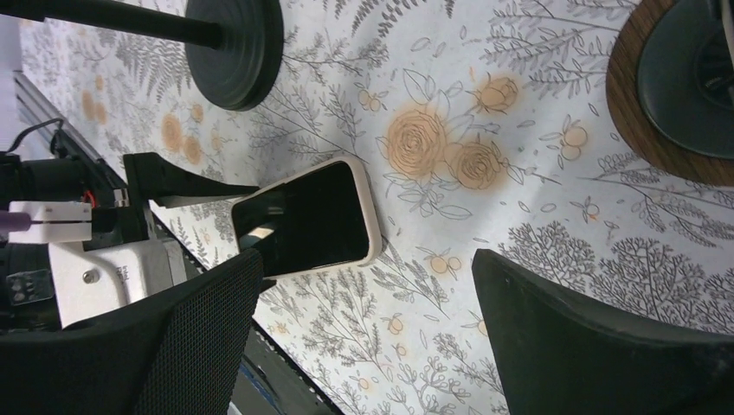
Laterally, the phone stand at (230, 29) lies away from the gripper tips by 11 centimeters left.
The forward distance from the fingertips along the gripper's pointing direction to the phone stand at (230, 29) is 21 centimeters.
